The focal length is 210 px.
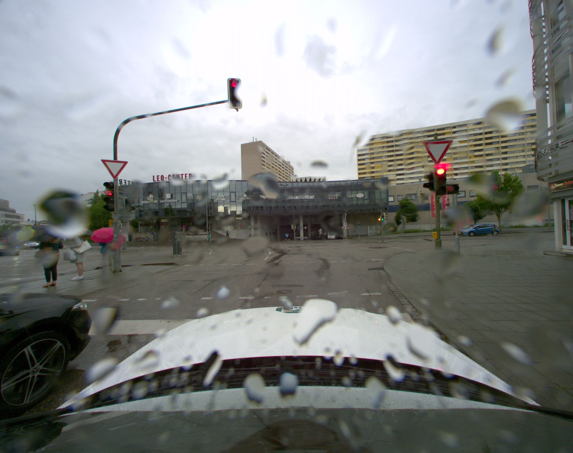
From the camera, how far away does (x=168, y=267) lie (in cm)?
892

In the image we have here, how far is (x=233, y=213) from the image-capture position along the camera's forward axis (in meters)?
43.6

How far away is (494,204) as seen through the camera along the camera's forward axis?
1349 inches

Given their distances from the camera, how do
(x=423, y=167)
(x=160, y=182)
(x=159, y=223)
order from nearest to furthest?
(x=423, y=167), (x=160, y=182), (x=159, y=223)

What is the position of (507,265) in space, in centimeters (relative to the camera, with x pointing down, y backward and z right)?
(130, -708, 717)

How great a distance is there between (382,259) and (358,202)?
3950 cm

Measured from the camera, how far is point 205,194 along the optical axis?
42744mm

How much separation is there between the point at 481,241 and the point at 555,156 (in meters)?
9.98

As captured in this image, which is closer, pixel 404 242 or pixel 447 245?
pixel 447 245

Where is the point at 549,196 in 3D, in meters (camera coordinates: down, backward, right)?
(-1.24, -9.27, 11.21)

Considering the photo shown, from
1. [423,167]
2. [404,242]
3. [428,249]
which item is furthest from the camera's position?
[404,242]

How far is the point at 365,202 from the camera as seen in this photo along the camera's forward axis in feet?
153

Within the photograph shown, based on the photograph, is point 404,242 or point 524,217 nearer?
point 404,242

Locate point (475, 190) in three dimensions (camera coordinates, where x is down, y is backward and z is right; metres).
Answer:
(-7.52, -46.68, 40.23)

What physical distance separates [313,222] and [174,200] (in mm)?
33283

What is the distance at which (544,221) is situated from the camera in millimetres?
35896

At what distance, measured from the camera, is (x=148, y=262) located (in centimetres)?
999

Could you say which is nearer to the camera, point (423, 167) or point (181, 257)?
point (423, 167)

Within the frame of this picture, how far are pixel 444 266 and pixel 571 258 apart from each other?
4.89 m

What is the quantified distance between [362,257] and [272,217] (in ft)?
157

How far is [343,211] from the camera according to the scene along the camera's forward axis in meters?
47.3

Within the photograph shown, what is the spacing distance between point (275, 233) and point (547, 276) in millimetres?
54830

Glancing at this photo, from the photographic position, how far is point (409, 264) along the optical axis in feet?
26.1
